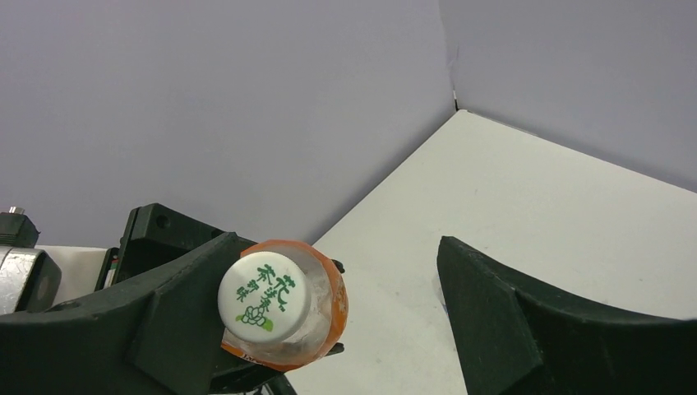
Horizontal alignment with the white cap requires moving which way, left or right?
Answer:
Left.
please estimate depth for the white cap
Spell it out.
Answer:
One hundred sixteen millimetres.
